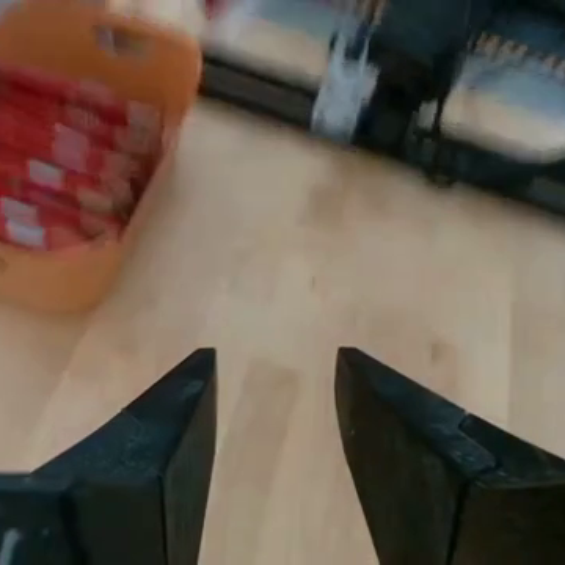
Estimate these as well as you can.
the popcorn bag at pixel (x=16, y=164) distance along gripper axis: 29.5 centimeters.
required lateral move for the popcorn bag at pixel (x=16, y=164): Left.
